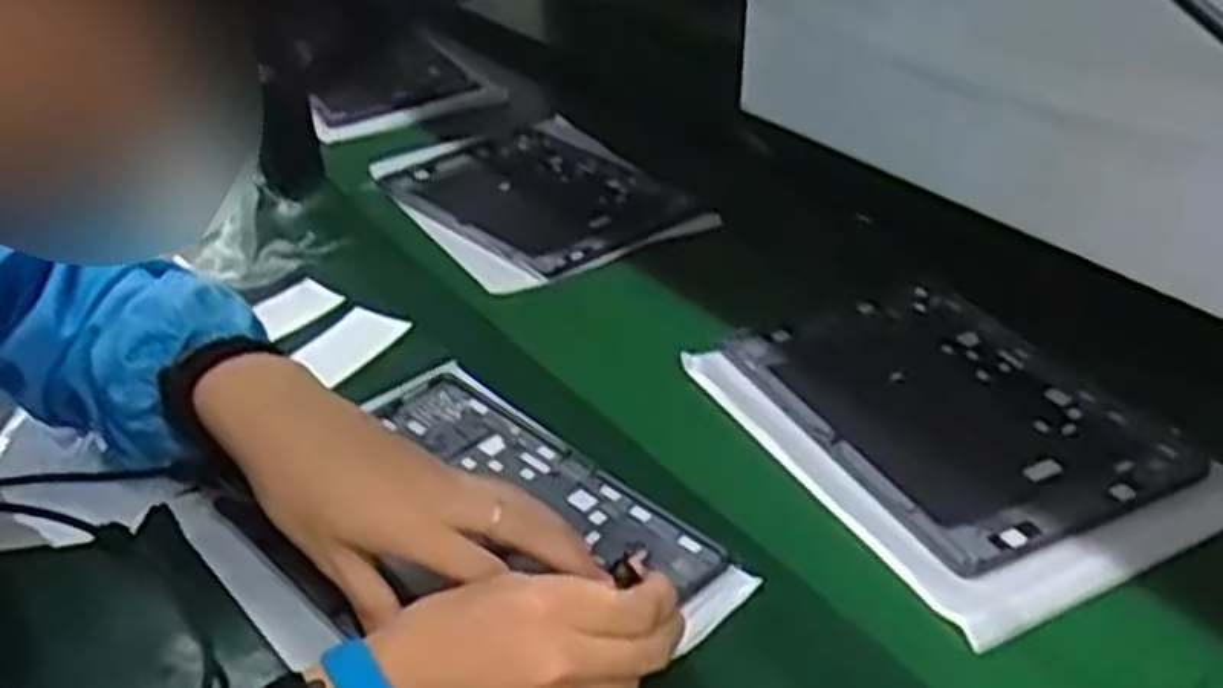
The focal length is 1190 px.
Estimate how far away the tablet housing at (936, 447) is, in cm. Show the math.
Endpoints: (722, 346), (1211, 459)
Real size ≈ 29.6 cm
Apparent size = √((1211 - 722)² + (459 - 346)²) = 502 px
Depth = focal length × real size / apparent size = 1190 × 29.6 / 502 = 70.2 cm
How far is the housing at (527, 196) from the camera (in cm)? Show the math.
Endpoints: (378, 180), (719, 224)
Real size ≈ 28.2 cm
Apparent size = √((719 - 378)² + (224 - 180)²) = 344 px
Depth = focal length × real size / apparent size = 1190 × 28.2 / 344 = 97.6 cm
